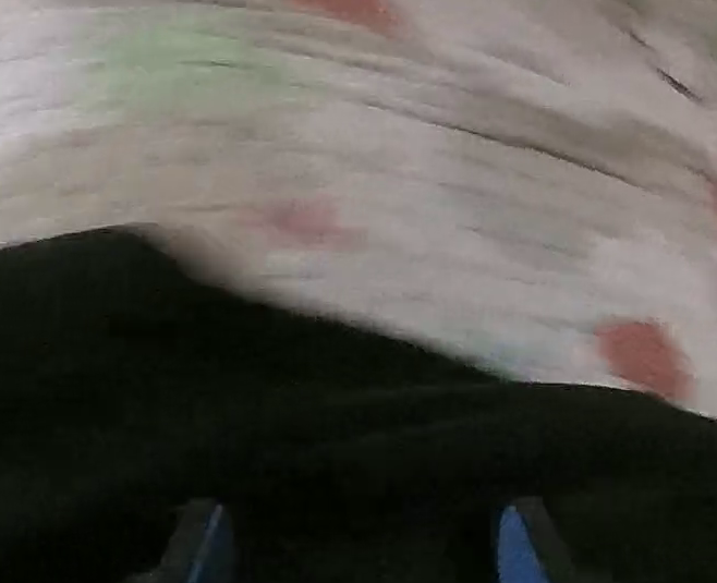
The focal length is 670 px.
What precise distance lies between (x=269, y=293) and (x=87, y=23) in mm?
168

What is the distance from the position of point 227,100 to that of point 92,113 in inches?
2.45

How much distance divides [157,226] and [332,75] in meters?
0.133

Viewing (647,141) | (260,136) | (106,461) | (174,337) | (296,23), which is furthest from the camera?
(647,141)

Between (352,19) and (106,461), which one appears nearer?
(106,461)

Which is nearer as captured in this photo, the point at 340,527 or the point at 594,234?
the point at 340,527

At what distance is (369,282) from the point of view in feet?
0.907

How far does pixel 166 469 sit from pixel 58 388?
4.1cm

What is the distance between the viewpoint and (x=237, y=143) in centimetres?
28.2

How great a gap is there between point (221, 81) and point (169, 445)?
185 millimetres

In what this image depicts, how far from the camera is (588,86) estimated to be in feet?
1.376

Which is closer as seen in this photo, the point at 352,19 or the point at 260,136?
the point at 260,136

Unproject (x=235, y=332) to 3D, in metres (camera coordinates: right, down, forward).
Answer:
(-0.040, 0.013, 0.213)

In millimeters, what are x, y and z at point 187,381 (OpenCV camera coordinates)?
(-51, 27, 195)

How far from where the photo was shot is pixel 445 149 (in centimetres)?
33.8

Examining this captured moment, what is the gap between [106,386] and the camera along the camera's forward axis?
0.605ft

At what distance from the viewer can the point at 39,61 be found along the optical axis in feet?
0.881

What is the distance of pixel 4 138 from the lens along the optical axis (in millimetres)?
245

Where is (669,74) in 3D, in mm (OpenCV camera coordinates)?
(249, -179, 480)

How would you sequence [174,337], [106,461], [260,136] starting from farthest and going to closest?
[260,136] → [174,337] → [106,461]

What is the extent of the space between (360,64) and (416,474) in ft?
0.748

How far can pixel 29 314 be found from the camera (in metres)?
0.189

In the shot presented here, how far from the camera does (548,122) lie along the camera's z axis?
36.2 centimetres
